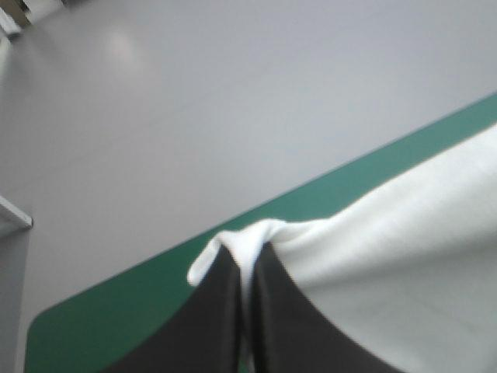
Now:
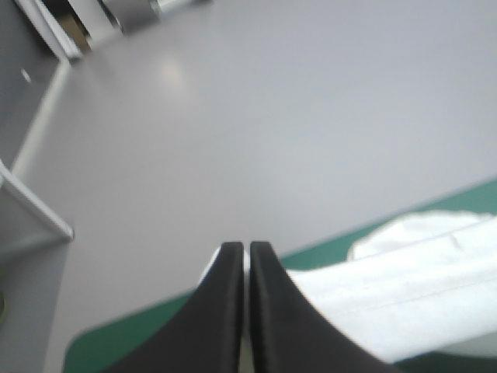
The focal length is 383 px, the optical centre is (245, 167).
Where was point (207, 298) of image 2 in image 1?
on the gripper
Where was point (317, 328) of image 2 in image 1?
on the gripper
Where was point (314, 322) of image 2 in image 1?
on the gripper
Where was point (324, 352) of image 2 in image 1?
on the gripper
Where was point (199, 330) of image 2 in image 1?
on the gripper
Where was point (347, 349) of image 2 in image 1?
on the gripper
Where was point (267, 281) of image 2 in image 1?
on the gripper
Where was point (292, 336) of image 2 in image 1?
on the gripper
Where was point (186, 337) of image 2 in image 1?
on the gripper
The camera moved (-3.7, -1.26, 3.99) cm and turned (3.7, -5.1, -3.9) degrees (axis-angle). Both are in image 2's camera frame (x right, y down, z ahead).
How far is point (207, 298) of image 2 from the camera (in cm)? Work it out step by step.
Same point in image 1: it moves with the camera, so can't triangulate
Depth ≈ 8.4 cm
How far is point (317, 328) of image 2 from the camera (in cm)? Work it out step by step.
Same point in image 1: it moves with the camera, so can't triangulate
Depth ≈ 7.3 cm
